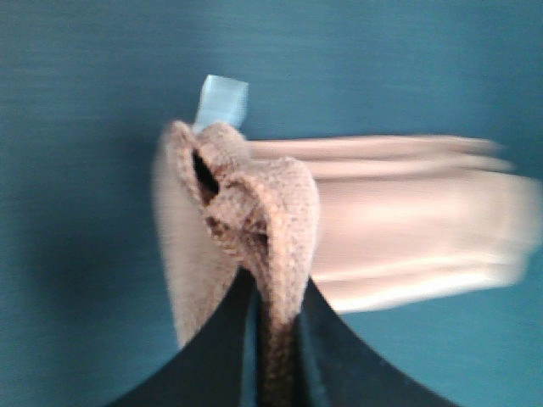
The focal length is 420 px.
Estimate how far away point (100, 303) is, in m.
0.216
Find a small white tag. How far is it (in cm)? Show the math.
Position in the image: (222, 103)
Edge pixels: (198, 101), (245, 111)
Size in pixels = √((245 − 198)² + (111 − 101)²) = 48 px
Physical size ≈ 2.8 cm
Depth = focal length × physical size ÷ size in pixels = 420 × 2.8 ÷ 48 = 24.5 cm
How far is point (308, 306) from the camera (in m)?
0.092
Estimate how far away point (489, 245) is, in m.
0.314
